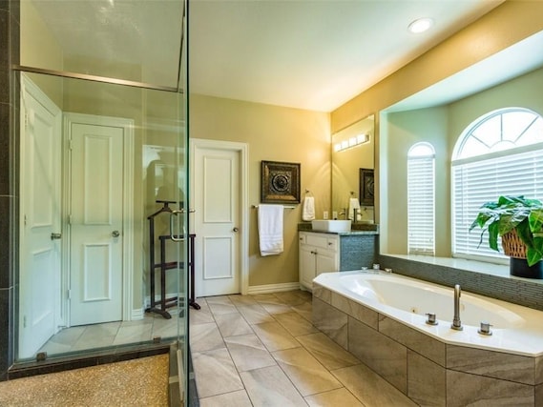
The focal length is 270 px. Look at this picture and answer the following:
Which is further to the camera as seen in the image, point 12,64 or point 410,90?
point 410,90

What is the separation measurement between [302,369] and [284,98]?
9.92 ft

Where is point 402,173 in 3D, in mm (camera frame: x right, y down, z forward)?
(1516, -342, 3132)

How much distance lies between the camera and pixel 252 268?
3598 millimetres

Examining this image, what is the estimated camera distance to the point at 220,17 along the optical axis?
6.94 feet

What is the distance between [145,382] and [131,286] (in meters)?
1.04

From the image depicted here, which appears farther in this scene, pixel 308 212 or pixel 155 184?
pixel 308 212

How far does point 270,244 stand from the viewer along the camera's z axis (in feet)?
11.7

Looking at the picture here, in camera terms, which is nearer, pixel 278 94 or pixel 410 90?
pixel 410 90

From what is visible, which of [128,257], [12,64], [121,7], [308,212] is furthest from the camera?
[308,212]

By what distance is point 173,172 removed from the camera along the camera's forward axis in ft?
7.09

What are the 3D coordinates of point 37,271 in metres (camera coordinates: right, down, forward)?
(-1.74, 0.50, 2.07)

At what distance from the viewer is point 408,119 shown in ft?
10.1

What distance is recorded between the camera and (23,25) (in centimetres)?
185

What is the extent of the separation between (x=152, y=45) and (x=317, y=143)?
2372 mm

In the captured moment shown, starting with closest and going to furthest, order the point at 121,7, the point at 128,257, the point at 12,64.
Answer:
the point at 12,64 < the point at 121,7 < the point at 128,257

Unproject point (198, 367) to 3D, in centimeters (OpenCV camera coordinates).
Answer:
(-50, 113, 189)

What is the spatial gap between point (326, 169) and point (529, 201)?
2341 mm

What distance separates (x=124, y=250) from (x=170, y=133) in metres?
1.19

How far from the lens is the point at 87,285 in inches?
96.7

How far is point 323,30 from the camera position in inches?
87.9

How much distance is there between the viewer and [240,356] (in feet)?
6.63

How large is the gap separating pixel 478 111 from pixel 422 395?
8.51 feet
